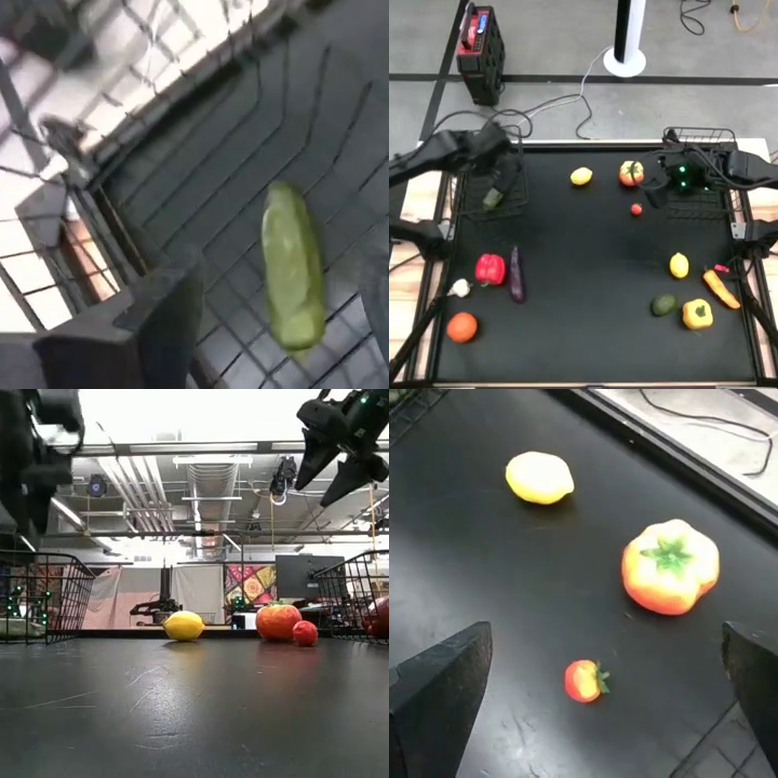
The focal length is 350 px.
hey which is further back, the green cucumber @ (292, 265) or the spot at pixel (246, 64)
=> spot at pixel (246, 64)
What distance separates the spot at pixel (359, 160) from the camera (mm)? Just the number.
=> 259
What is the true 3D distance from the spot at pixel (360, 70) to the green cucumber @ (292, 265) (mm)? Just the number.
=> 165
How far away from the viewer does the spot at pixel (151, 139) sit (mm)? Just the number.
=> 334
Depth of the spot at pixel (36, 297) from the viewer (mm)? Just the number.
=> 351
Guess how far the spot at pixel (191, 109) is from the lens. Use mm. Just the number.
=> 320
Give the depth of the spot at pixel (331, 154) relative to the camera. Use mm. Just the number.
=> 269
